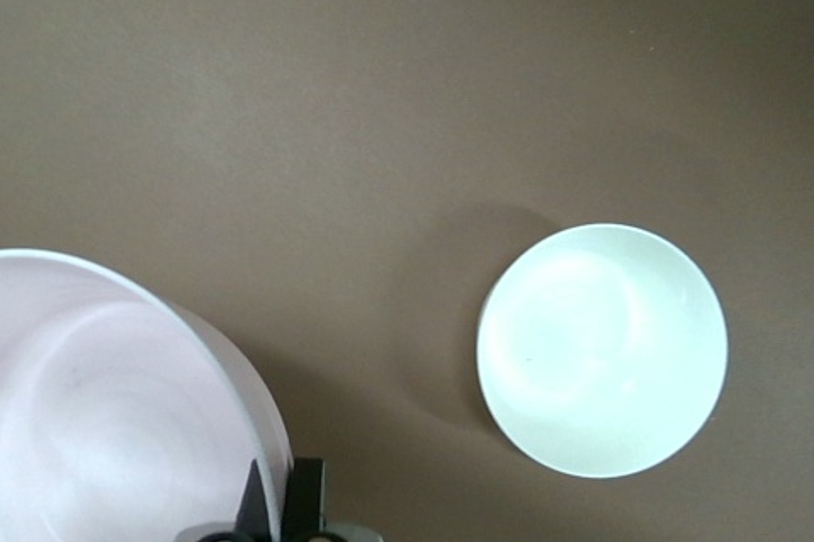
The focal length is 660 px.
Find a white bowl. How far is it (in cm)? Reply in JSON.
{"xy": [600, 330], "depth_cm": 33.4}
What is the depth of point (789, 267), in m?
0.36
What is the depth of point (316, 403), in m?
0.34
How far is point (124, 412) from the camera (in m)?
0.19
